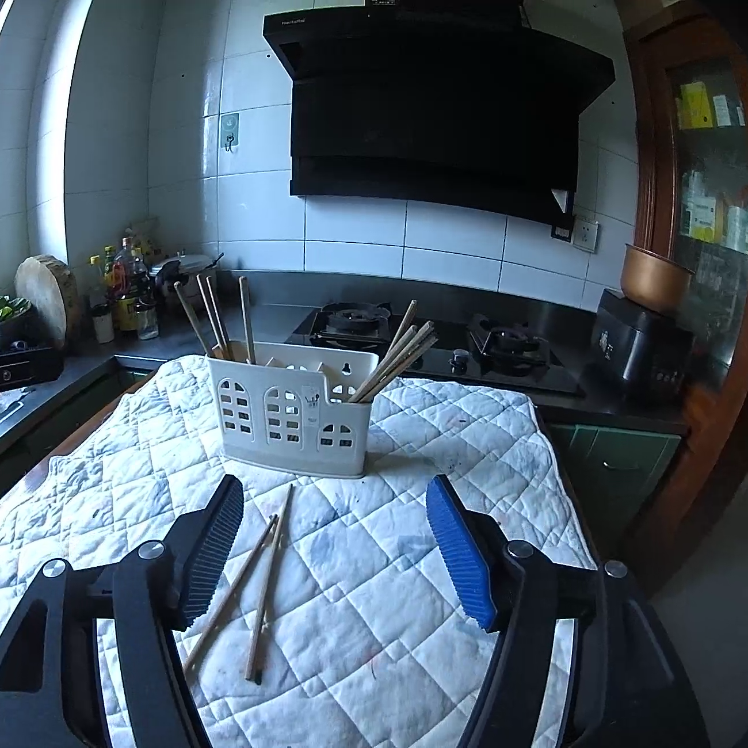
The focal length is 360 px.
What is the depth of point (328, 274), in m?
1.119
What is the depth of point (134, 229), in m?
1.051
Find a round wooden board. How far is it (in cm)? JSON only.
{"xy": [46, 281], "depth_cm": 68.2}
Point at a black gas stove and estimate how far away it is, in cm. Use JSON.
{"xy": [481, 351], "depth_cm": 84.4}
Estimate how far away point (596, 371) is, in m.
0.803
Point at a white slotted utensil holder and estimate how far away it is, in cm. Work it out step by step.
Location: (286, 413)
Edge pixels: (215, 401), (369, 417)
Apparent span = √((369 - 215)² + (417 - 401)²) = 155 px
True span ≈ 18.4 cm
Depth = focal length · true span / apparent span = 360 · 18.4 / 155 = 42.7 cm
